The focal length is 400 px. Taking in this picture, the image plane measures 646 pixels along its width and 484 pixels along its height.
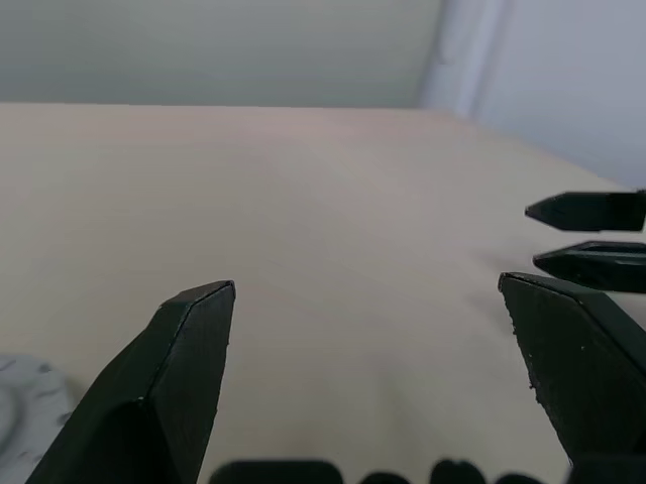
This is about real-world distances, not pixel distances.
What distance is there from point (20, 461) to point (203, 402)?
0.448 feet

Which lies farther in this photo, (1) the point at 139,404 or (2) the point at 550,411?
(2) the point at 550,411

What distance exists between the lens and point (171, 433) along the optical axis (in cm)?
6.2

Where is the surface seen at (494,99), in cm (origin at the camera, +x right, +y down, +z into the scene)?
(43.0, -37.1, 99.7)

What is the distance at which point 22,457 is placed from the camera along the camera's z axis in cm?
15.7

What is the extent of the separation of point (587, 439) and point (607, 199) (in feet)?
0.777

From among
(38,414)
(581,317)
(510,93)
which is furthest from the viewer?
(510,93)

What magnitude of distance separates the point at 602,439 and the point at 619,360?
1.4 cm

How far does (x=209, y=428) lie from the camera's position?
7.9 cm

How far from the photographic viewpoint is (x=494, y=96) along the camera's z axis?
0.995 metres

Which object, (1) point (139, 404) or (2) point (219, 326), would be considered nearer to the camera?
(1) point (139, 404)

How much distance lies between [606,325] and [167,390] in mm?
74

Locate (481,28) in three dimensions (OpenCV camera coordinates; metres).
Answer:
(0.396, -0.545, 0.984)

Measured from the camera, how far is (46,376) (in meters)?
0.187

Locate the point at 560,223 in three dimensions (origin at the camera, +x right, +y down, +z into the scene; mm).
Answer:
(162, -15, 271)

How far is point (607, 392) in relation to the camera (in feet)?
0.212

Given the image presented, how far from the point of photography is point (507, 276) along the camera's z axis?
0.103 meters

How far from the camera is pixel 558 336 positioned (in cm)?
7.9

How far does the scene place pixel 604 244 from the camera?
22.6cm

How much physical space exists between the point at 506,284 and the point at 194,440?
0.081m

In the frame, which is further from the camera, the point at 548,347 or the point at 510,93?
the point at 510,93

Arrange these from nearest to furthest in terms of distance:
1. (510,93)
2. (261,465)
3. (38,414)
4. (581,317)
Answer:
(261,465), (581,317), (38,414), (510,93)
